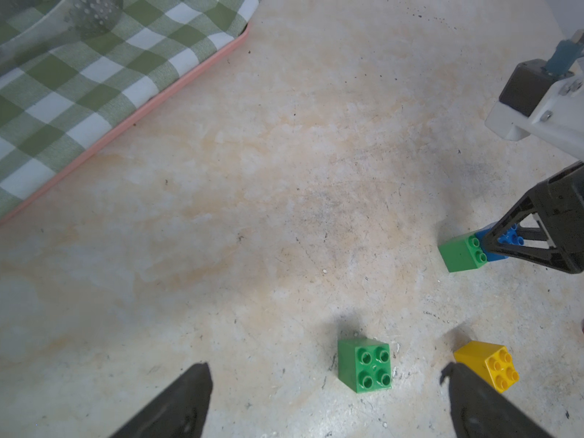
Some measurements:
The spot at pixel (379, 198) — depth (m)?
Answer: Around 0.267 m.
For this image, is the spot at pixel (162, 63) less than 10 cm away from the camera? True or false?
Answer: false
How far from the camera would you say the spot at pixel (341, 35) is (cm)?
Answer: Close to 31.9 cm.
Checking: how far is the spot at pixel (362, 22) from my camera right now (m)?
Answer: About 0.334 m from the camera.
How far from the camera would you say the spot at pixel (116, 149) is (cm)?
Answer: It's 22.7 cm away.
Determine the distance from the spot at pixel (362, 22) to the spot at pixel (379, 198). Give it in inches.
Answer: Roughly 9.3 in.
